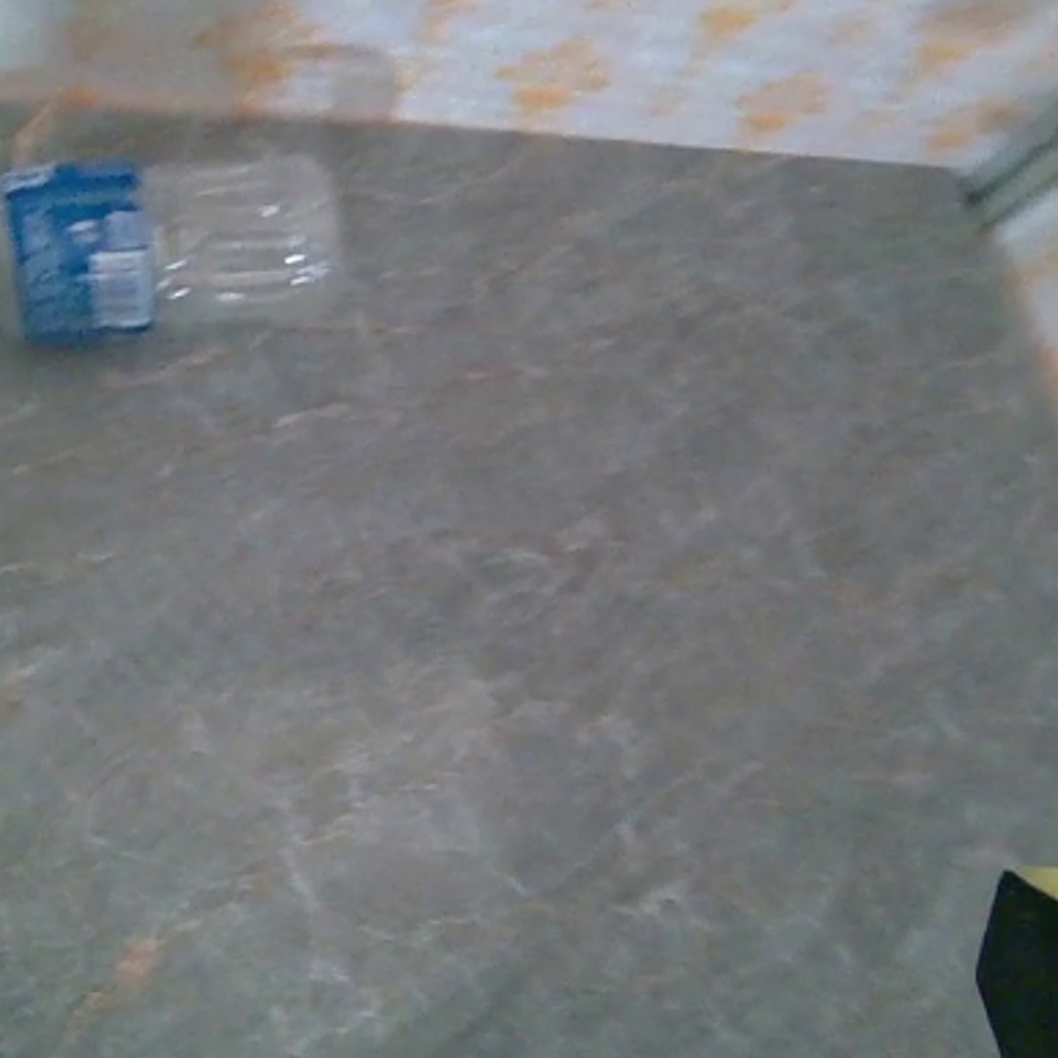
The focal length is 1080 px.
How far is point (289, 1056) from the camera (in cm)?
36.2
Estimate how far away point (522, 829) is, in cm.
42.1
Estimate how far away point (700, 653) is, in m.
0.481
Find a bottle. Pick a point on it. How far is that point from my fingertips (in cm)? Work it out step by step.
Where the fingertips would meet: at (449, 928), depth ≈ 9.4 cm
Bottle: at (80, 250), depth ≈ 36.9 cm
Forward = object depth - fingertip depth = 36.9 - 9.4 = 27.5 cm
Right of the fingertips ≈ -12.3 cm
Down from the fingertips ≈ -13.0 cm
Straight-line distance = √(forward² + right² + down²) = √(27.5² + (-12.3)² + (-13.0)²) = 32.8 cm
